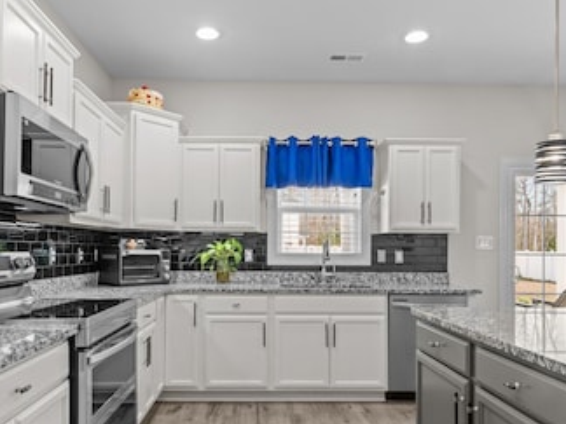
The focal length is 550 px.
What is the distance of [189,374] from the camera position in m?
4.09

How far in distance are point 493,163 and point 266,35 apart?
247 cm

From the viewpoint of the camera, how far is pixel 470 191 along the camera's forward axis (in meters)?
5.10

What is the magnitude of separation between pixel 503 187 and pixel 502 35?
5.08 ft

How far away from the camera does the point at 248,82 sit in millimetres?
5040

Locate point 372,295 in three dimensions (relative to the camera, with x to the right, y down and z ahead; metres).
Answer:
(0.70, 0.67, 4.27)

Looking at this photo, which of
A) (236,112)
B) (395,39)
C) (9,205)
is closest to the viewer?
(9,205)

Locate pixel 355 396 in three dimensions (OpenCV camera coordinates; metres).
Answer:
(0.57, 1.47, 4.22)

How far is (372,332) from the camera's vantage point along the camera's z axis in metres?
4.23

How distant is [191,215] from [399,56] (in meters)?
2.11

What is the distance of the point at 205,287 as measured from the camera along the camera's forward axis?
4277mm

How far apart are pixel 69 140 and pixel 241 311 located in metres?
2.00

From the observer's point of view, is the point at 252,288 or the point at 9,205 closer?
the point at 9,205

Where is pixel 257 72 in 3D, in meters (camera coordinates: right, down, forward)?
(-0.22, -1.18, 4.79)

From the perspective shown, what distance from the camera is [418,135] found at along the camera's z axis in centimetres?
511

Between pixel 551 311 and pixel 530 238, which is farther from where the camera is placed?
pixel 530 238

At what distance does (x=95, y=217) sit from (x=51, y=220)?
1.26ft

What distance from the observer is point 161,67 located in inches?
183

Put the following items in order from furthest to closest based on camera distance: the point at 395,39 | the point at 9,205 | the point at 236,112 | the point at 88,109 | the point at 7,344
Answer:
the point at 236,112, the point at 395,39, the point at 88,109, the point at 9,205, the point at 7,344

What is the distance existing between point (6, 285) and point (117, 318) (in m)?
0.59

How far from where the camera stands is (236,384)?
4106mm

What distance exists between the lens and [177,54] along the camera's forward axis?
14.4ft

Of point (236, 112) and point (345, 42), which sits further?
point (236, 112)
